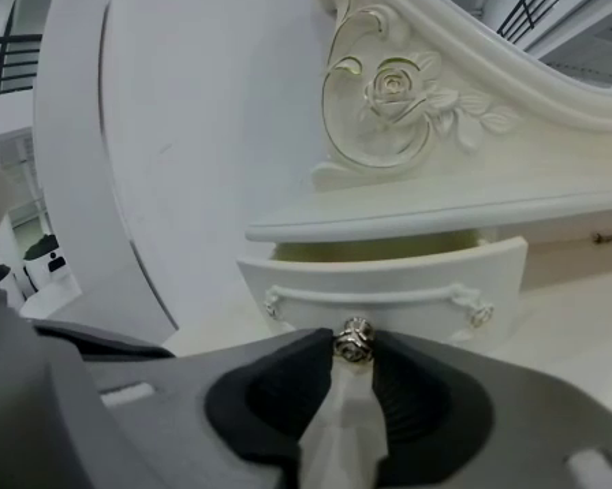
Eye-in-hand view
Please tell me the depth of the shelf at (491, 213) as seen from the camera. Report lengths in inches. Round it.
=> 3
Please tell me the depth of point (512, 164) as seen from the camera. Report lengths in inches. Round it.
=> 5
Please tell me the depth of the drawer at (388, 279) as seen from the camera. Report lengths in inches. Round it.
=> 4
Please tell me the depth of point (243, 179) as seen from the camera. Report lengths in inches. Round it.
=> 14
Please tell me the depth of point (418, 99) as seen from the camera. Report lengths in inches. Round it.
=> 6
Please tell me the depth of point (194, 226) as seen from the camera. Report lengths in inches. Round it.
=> 18
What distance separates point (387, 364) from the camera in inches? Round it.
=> 3
